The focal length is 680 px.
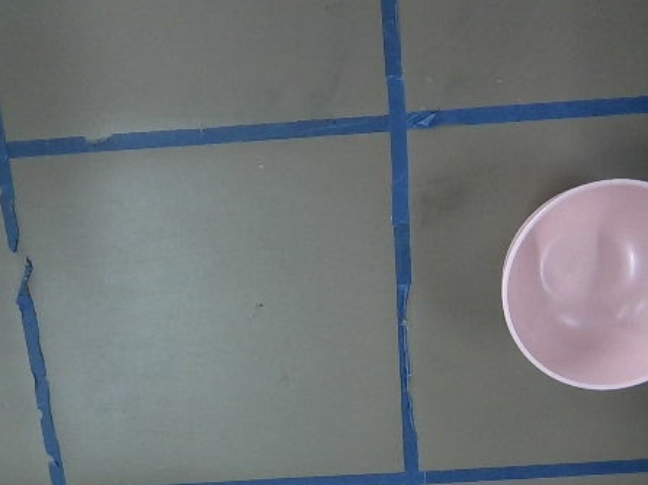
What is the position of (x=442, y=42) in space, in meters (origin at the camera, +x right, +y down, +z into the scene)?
(0.068, -0.115, 0.392)

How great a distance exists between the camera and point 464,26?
38.9 cm

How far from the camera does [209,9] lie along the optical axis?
0.395m

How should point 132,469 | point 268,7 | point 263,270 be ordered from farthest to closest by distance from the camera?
point 132,469
point 263,270
point 268,7

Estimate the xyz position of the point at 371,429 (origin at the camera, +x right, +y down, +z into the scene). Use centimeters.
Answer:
(3.1, 12.4, 44.1)

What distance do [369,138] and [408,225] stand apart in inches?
2.28

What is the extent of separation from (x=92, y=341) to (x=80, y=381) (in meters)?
0.029

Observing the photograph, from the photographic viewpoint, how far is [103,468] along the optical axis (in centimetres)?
45.7

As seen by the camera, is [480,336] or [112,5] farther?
[480,336]

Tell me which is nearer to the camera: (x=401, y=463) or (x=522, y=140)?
(x=522, y=140)

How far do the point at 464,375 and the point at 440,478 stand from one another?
2.97 inches

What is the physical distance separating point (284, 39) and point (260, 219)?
10.6cm

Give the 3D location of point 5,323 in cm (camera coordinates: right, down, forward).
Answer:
(-20.5, 5.2, 43.9)

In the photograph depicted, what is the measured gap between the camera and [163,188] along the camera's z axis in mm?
416

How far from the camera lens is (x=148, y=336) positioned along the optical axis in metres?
0.436

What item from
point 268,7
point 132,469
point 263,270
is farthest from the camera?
point 132,469

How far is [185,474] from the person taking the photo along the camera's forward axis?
0.455 m

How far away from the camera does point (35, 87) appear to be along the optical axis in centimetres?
40.9

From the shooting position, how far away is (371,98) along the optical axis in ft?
1.311

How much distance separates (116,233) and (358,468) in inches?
8.64

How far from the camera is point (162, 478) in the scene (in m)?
0.456

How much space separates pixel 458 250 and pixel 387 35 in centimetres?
13.4
